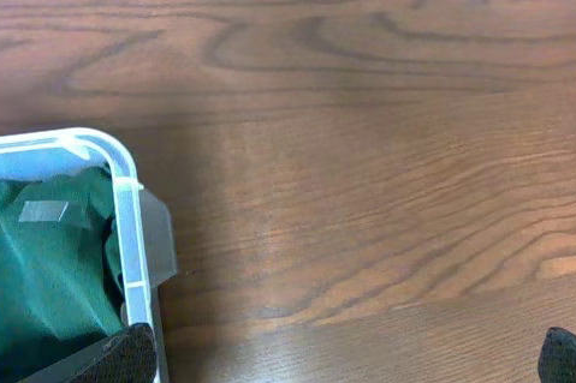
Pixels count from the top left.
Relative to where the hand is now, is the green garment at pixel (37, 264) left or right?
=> Measured against the claw, the green garment at pixel (37, 264) lies left.
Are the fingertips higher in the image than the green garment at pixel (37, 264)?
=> No.
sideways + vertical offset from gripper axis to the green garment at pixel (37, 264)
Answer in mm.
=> The in-plane displacement from the gripper axis to the green garment at pixel (37, 264) amounts to 167 mm to the left and 40 mm down.
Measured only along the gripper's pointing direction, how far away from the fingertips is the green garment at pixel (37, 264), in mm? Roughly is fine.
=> The remaining forward travel before the fingers are even with the green garment at pixel (37, 264) is 105 mm.
